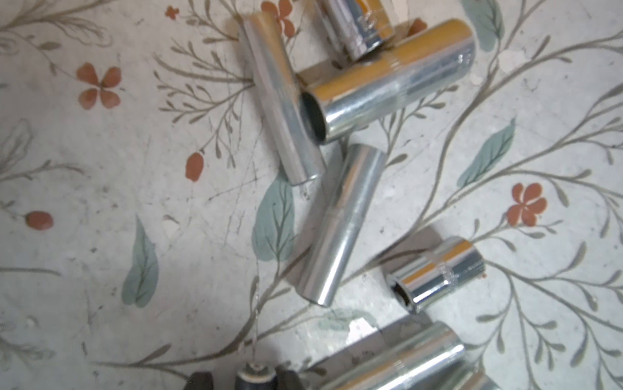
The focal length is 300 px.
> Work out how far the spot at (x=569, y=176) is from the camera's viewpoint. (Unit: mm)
124 mm
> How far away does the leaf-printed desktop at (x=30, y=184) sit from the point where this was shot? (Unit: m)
0.077 m
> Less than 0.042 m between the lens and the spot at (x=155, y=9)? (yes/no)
no
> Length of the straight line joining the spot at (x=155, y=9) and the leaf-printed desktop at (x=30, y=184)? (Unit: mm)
63 mm
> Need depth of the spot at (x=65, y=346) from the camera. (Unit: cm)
7.7 cm
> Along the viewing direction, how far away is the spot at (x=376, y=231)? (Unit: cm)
10.4 cm
